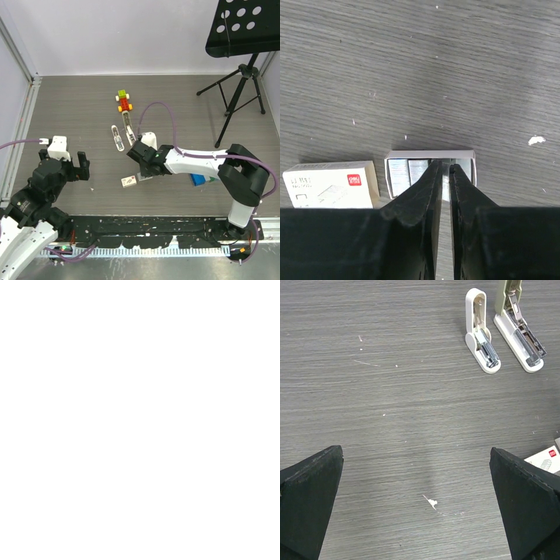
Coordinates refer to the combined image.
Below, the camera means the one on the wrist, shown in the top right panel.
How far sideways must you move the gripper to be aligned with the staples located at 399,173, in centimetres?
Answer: 2.9 cm left.
